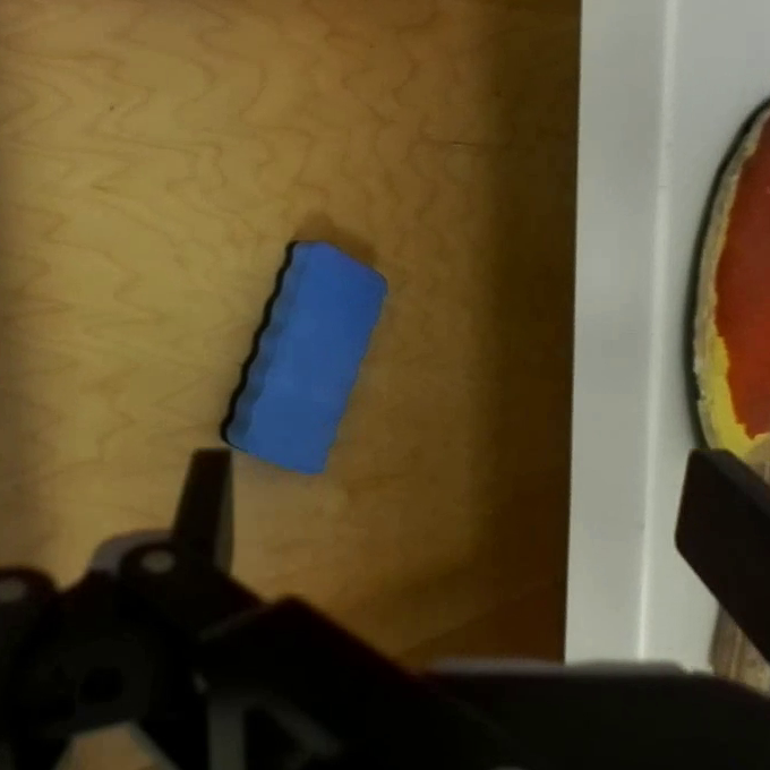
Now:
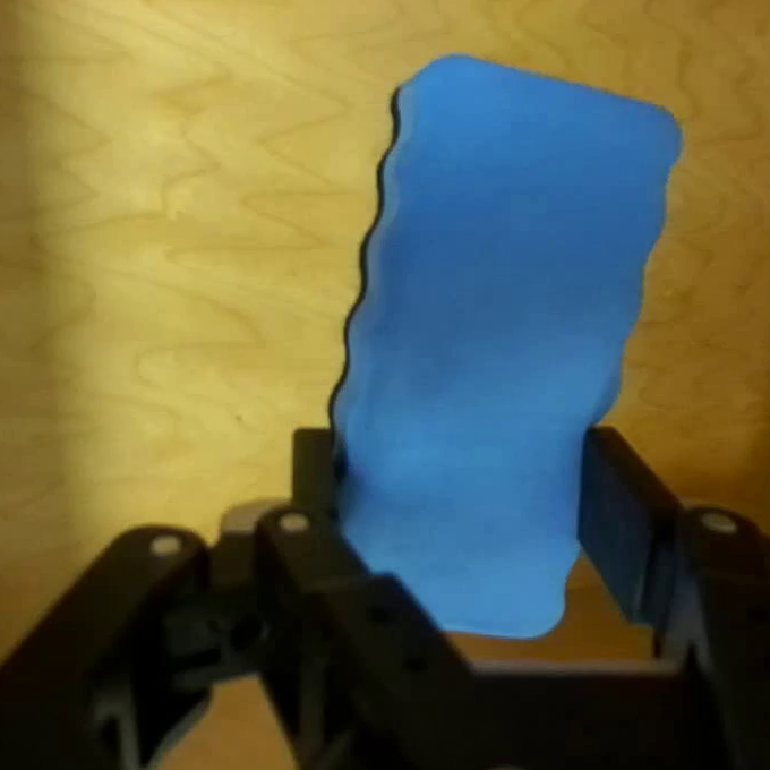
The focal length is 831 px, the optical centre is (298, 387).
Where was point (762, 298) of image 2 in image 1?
[460, 448]
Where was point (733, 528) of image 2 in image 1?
on the gripper
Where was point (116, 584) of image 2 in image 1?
on the gripper
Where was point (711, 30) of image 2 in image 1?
[405, 301]
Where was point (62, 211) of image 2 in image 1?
[37, 468]
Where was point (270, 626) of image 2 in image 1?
on the gripper
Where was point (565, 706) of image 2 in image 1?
on the gripper
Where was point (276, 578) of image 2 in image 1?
on the gripper
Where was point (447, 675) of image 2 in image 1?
on the gripper
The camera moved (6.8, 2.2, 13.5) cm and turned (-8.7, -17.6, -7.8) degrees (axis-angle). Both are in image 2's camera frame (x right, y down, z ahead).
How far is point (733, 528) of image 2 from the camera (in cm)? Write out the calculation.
Match in image 1: it moves with the camera, so can't triangulate
Estimated depth: about 12.3 cm
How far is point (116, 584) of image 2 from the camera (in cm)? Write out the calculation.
Match in image 1: it moves with the camera, so can't triangulate
Estimated depth: about 10.8 cm
